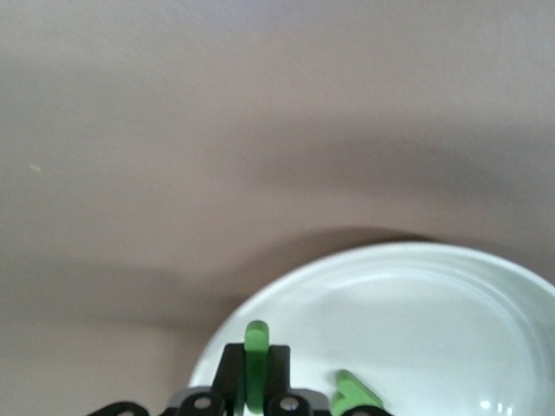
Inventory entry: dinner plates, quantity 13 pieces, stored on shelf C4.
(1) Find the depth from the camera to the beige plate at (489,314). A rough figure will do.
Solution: 20 cm.
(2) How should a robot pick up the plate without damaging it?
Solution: Grip it gently by the rim and lift it slowly while keeping it level.
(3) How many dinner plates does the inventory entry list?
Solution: The entry lists 13 pieces.
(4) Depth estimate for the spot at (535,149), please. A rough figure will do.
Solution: 19 cm.
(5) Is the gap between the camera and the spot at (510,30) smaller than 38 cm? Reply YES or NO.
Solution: YES.
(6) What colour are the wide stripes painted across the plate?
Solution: The plate has no stripes; it is plain white.
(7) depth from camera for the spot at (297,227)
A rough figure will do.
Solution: 20 cm.
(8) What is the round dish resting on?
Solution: A plain greyish-beige surface
